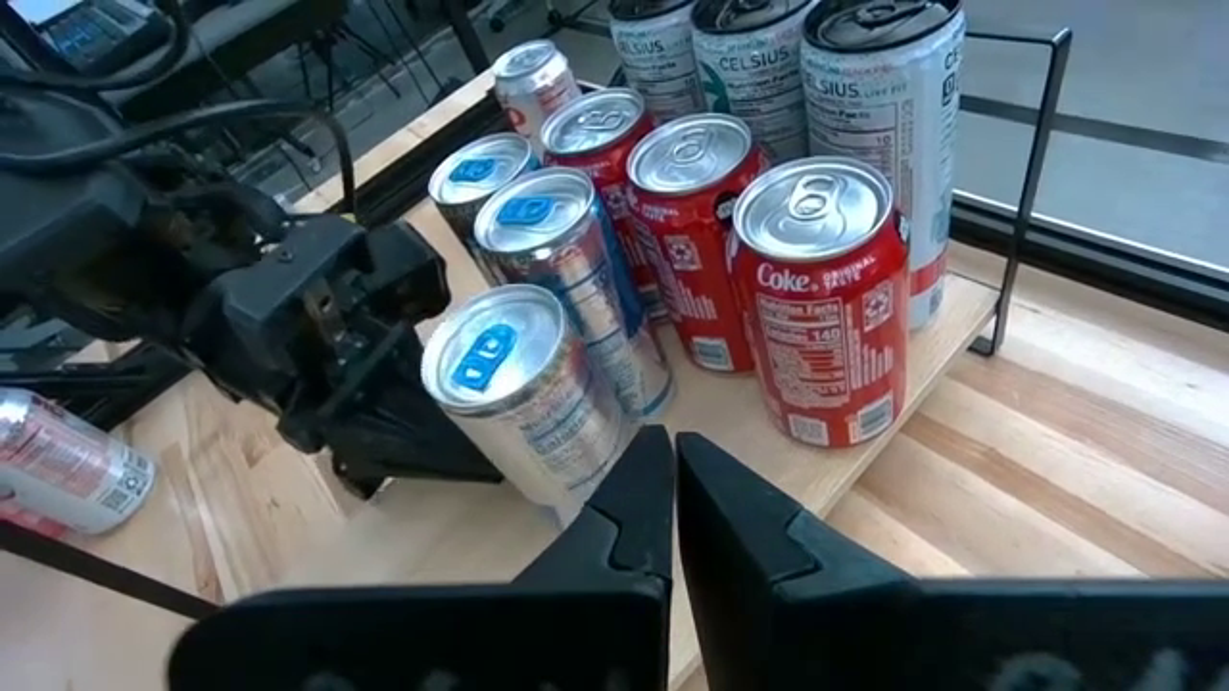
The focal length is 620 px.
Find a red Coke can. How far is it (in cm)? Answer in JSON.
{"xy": [698, 162], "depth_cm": 25.6}
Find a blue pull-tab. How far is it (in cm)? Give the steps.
Position in the image: (488, 354)
Edges: (465, 387), (507, 325)
Size in pixels = sqrt((507 - 465)^2 + (387 - 325)^2) = 75 px
True size: about 2.5 cm
Distance = focal length * true size / size in pixels = 620 * 2.5 / 75 = 20.7 cm
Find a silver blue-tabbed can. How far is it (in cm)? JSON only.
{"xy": [544, 231], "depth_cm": 22.0}
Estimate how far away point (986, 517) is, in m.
0.29
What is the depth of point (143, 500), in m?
0.48
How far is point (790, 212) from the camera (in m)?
0.22
